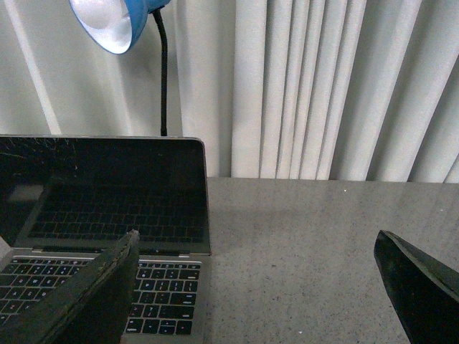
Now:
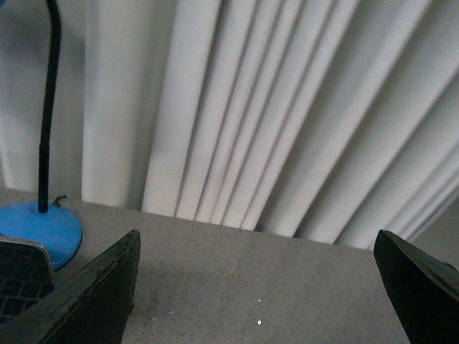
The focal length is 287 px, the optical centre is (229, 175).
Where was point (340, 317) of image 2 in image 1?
[422, 231]
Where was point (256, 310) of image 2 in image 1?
[343, 230]
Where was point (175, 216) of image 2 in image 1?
[260, 175]
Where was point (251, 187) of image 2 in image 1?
[318, 137]
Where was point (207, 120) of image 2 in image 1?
[272, 87]
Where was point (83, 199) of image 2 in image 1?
hidden
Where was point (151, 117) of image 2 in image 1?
[229, 98]
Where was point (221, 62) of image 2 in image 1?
[276, 37]
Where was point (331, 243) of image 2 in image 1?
[405, 180]
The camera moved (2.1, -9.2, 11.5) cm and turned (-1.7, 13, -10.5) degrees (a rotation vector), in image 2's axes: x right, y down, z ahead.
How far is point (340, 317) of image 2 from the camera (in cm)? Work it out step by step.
Match in image 1: (422, 231)
Lens distortion: small
Without the rotation = (422, 231) rotated by (1.7, -13, 10.5) degrees = (328, 241)
Shift in y = 241 - 317 = -76 px
Pixels from centre = 241 - 175 = 66 px
Depth = (focal length * move down - pixels from centre * move ahead) / shift = (287 * (-9.2) - 66 * 11.5) / (-76) = (-2640.4 - 759) / (-76) = -3399.4 / (-76) = 44.7 cm
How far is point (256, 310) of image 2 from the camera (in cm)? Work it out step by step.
Match in image 1: (343, 230)
Lens distortion: small
Without the rotation = (343, 230) rotated by (1.7, -13, 10.5) degrees = (262, 231)
Shift in y = 231 - 310 = -79 px
Pixels from centre = 231 - 175 = 56 px
Depth = (focal length * move down - pixels from centre * move ahead) / shift = (287 * (-9.2) - 56 * 11.5) / (-79) = (-2640.4 - 644) / (-79) = -3284.4 / (-79) = 41.6 cm
